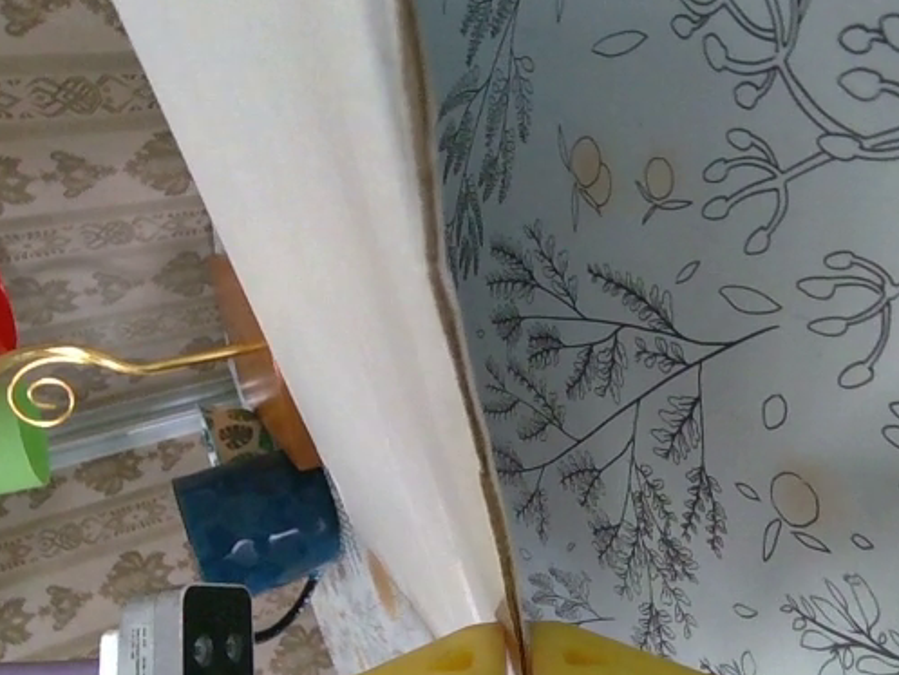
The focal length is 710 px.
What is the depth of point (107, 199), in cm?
57.7
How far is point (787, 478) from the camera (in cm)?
10.7
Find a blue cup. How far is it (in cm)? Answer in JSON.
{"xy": [261, 522], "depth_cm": 42.6}
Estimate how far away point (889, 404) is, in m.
0.089
